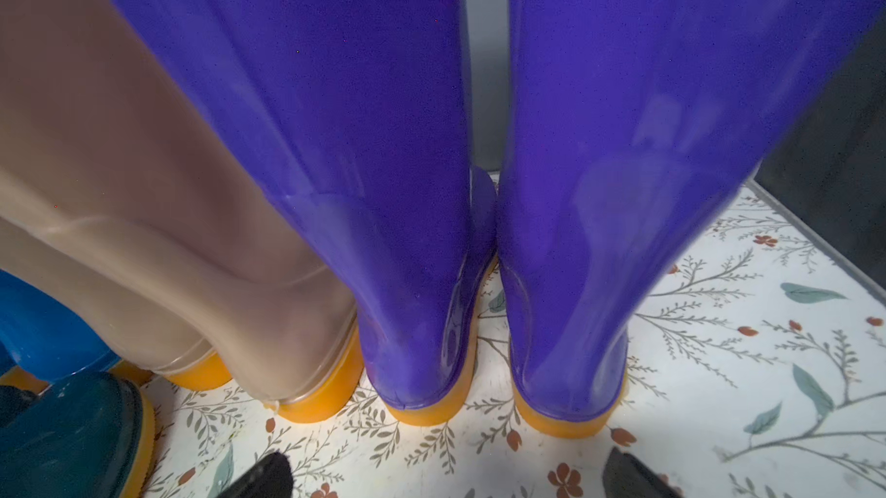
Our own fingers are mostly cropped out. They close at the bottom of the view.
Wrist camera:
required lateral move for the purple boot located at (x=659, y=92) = right
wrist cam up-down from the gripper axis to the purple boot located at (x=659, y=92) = 9 cm up
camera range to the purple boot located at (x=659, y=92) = 6 cm
